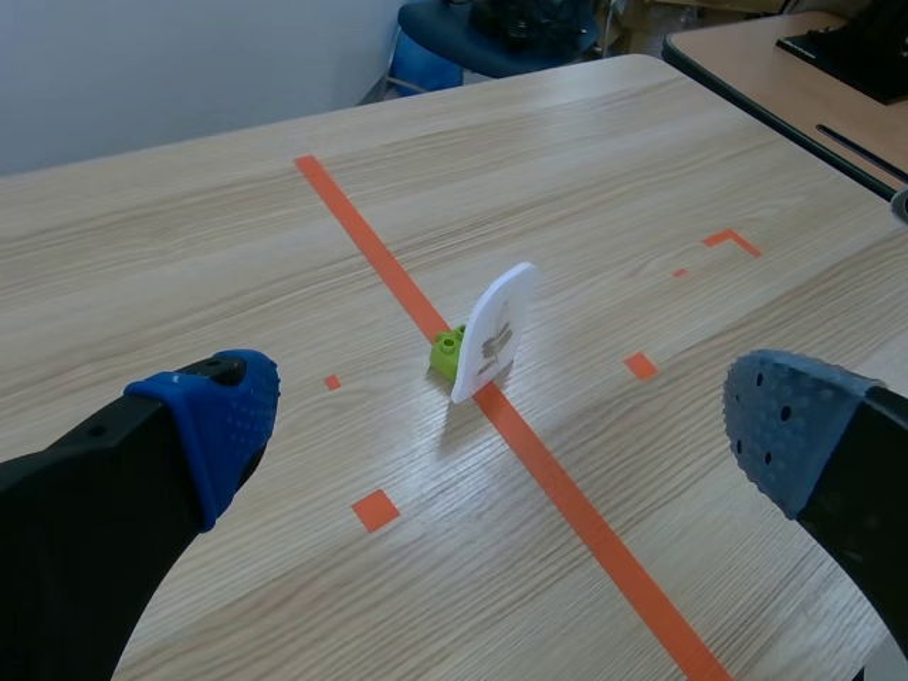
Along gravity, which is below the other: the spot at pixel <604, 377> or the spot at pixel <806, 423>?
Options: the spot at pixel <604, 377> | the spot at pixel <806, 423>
the spot at pixel <604, 377>
